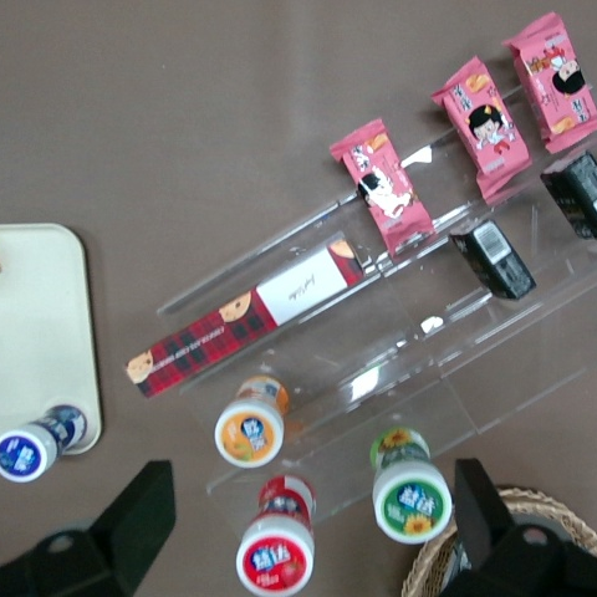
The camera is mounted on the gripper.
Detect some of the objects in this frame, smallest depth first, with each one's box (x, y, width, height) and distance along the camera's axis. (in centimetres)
white bottle green lid label: [382, 480, 66, 57], 33.1 cm
small black box: [450, 219, 86, 81], 39.4 cm
red plaid cookie box: [127, 239, 237, 158], 42.7 cm
pink snack packet: [432, 57, 99, 147], 45.1 cm
pink snack packet: [330, 119, 105, 137], 45.7 cm

